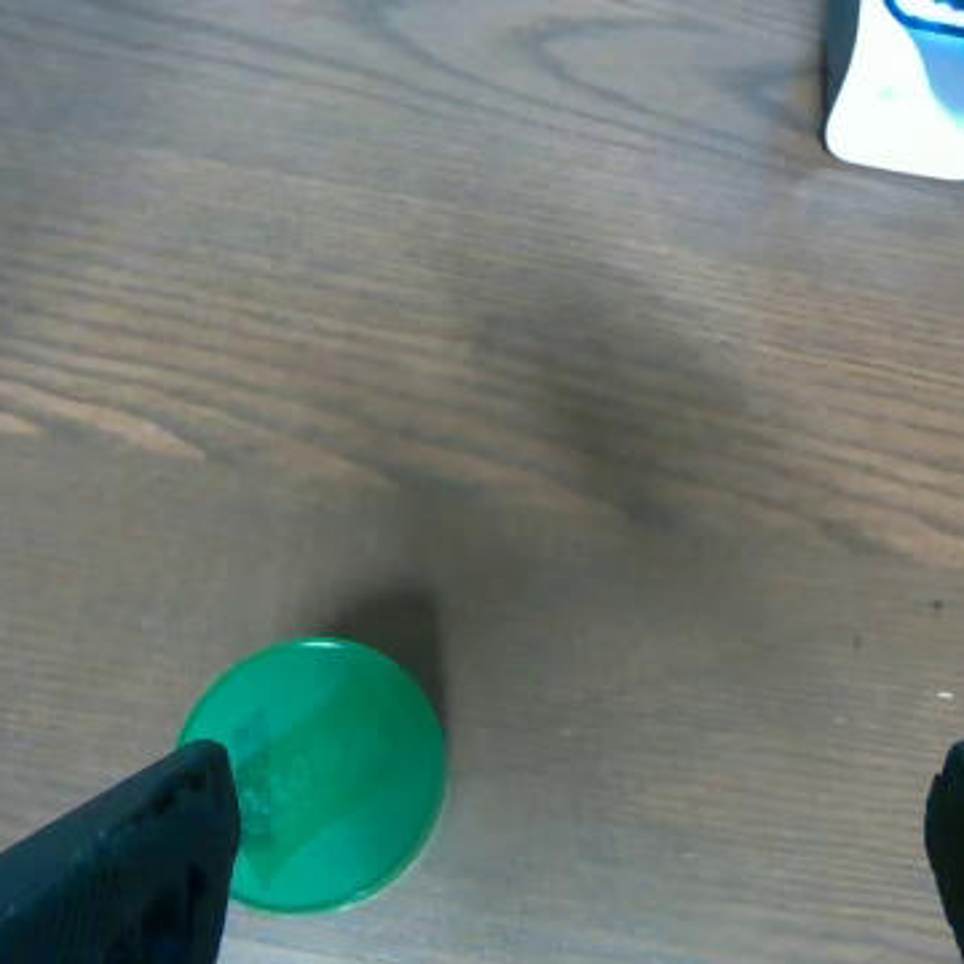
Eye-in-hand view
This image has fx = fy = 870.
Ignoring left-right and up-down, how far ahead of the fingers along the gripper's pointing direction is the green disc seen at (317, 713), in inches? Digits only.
3.7

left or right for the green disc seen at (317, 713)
left

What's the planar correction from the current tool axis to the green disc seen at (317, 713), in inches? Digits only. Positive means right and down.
-2.5, 2.8

